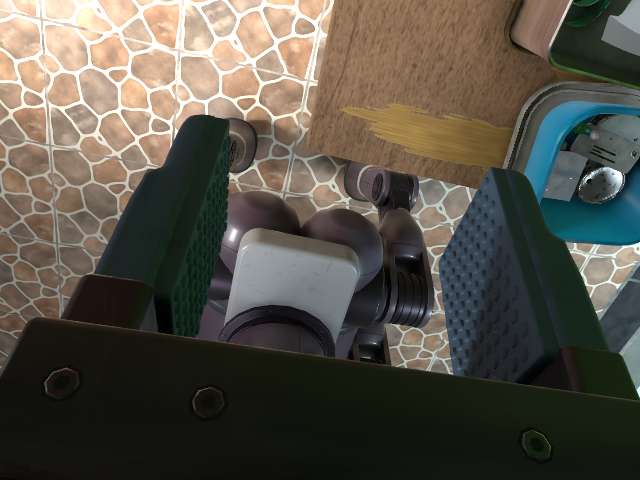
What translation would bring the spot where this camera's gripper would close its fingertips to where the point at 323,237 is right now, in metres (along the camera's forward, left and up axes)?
(0.648, 0.002, -0.007)

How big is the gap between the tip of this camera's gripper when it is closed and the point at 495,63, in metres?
0.348

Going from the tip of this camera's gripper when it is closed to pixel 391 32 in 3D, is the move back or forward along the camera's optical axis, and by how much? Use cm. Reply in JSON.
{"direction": "forward", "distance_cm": 27.2}

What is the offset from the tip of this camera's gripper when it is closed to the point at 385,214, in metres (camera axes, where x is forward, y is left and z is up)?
(0.854, -0.125, 0.041)

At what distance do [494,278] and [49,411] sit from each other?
0.086 meters

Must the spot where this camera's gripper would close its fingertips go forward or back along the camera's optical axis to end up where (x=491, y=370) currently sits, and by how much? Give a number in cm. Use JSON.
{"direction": "back", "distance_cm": 2.9}

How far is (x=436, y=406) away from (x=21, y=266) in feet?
5.431

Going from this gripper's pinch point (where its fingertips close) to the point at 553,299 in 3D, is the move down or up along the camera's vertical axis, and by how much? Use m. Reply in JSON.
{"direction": "down", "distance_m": 0.022}

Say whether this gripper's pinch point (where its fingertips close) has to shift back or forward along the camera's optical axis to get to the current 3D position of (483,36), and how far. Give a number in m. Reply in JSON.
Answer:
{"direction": "forward", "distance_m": 0.274}

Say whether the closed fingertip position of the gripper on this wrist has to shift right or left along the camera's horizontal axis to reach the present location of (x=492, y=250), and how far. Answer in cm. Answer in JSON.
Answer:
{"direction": "right", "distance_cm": 3.2}

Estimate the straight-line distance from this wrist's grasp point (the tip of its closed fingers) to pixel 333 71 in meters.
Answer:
0.317

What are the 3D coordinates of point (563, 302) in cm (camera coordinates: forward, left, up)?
(9.1, -4.6, -1.2)

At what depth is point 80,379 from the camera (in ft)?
0.198

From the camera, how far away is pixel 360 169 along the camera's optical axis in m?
1.139

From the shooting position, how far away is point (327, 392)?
65mm

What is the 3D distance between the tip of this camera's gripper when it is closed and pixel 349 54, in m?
0.316

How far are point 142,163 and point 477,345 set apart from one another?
1291 millimetres

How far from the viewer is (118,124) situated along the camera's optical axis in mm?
1223

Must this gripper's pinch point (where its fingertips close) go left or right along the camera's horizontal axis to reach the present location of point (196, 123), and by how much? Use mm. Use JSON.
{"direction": "left", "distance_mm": 35}

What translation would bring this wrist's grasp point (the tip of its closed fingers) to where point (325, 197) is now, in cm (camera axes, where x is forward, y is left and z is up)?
(120.4, -0.8, 10.5)
